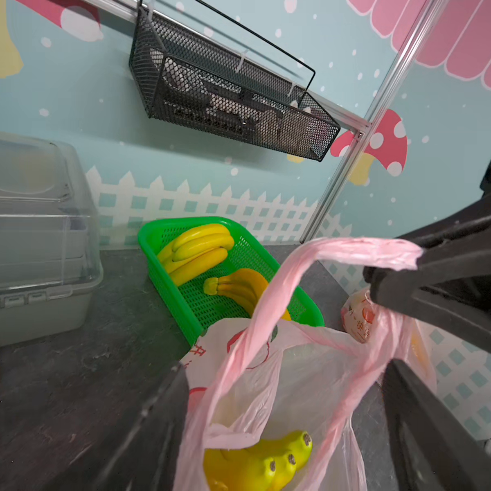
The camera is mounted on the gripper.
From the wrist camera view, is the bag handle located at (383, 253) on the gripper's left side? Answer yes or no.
no
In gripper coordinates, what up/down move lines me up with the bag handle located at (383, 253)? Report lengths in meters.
Move the gripper 0.045 m up.
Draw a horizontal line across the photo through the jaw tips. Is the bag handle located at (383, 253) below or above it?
In the photo, the bag handle located at (383, 253) is above the jaw tips.
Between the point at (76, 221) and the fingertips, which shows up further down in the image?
In the image, the fingertips appear further down.
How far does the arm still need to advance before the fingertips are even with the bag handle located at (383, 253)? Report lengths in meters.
0.014 m more.
